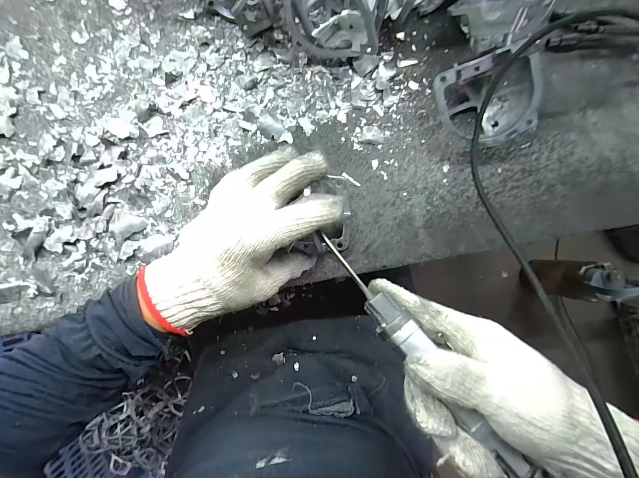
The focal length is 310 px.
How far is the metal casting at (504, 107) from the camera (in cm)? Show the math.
Edge pixels: (439, 118), (542, 78)
Actual span ≈ 10.4 cm
Apparent span = √((542 - 439)² + (118 - 78)²) = 110 px
Depth = focal length · actual span / apparent span = 310 · 10.4 / 110 = 29.3 cm
